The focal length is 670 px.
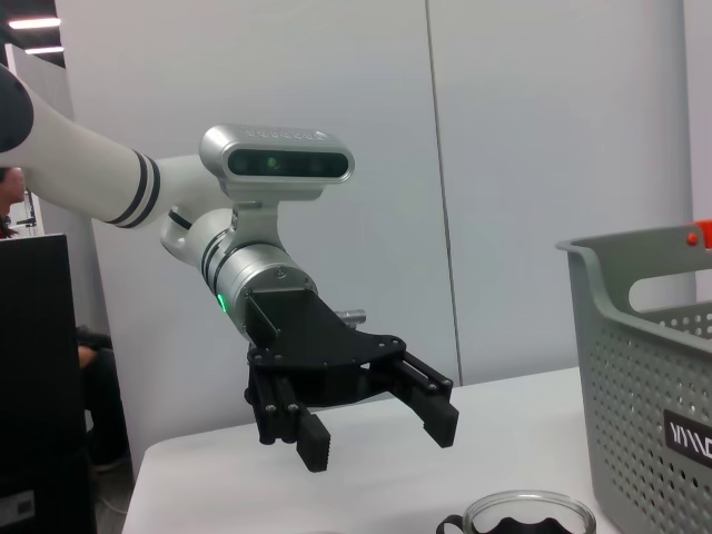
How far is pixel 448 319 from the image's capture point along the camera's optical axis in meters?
0.827

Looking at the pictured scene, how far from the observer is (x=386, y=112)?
2.571ft

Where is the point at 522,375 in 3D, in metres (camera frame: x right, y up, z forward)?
(0.200, -0.134, 0.850)

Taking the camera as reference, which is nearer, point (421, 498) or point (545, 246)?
point (421, 498)

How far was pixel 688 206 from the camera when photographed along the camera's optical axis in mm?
849

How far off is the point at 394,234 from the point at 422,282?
0.068 metres

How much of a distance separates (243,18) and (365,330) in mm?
380

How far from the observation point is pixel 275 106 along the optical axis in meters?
0.762

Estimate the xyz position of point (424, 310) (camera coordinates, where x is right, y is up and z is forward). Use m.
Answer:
(0.075, -0.051, 0.820)

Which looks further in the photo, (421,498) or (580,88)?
(580,88)

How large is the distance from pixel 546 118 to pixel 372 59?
0.222 metres

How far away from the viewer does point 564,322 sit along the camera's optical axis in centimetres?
85.2

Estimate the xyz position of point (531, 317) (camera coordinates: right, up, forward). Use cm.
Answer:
(21.0, -6.1, 84.4)

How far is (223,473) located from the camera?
638 millimetres

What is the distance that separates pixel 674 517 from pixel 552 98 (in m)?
0.553

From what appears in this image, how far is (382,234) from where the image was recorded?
0.800 metres

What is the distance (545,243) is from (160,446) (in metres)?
0.507

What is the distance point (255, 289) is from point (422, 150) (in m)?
0.418

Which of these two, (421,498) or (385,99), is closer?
(421,498)

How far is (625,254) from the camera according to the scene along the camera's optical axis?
0.527m

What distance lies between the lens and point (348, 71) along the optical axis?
77.0 cm
